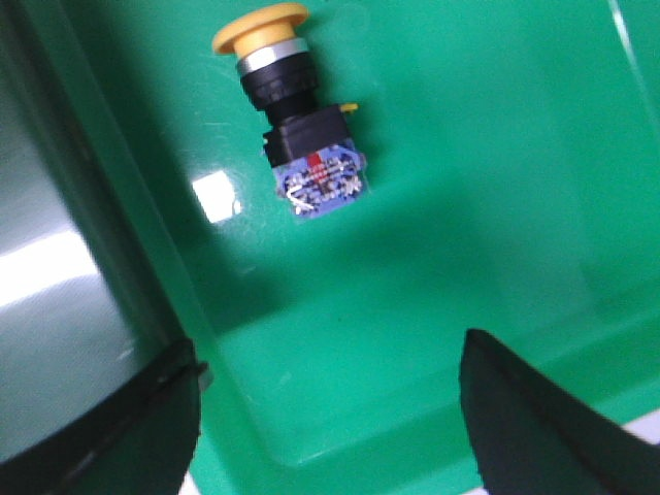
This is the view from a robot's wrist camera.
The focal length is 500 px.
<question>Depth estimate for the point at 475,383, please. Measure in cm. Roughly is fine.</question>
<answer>11 cm</answer>
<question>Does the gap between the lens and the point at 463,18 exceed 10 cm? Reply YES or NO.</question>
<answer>YES</answer>
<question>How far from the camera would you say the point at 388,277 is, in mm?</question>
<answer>232 mm</answer>
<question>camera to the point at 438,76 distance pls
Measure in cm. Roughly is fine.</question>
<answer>22 cm</answer>
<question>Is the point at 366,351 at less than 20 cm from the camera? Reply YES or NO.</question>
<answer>NO</answer>
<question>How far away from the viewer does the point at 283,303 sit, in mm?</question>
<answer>229 mm</answer>
